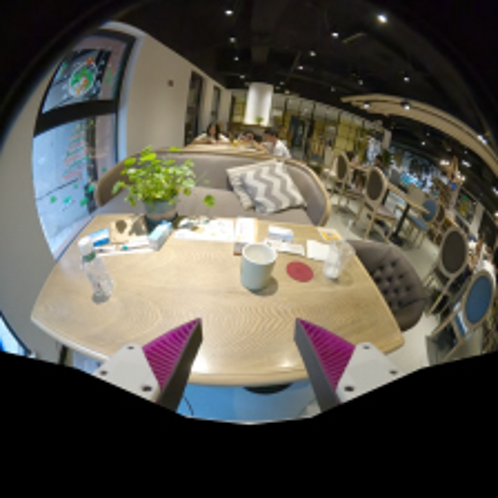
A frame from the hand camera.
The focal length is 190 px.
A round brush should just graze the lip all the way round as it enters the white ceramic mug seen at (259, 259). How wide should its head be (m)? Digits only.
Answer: 0.08
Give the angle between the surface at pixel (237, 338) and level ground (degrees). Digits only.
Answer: 0
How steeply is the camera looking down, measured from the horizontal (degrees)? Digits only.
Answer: 37
